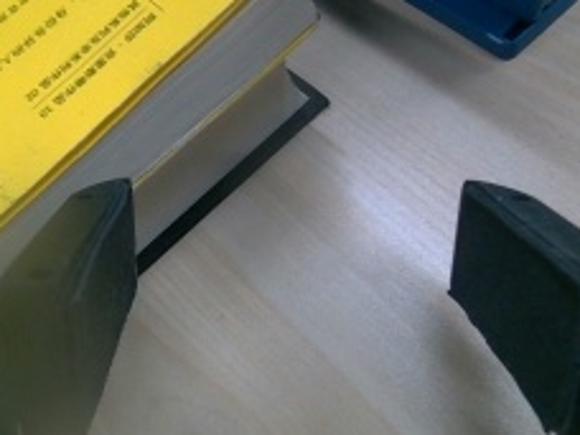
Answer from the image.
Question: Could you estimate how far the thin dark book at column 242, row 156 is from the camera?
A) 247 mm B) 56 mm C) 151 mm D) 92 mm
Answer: C

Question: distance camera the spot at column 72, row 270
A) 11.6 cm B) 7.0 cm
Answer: B

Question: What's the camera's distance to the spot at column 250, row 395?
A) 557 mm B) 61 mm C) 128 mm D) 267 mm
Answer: C

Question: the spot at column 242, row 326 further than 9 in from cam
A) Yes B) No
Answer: B

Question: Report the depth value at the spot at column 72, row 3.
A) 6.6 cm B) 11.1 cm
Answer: B

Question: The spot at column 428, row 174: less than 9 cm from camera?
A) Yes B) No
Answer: B

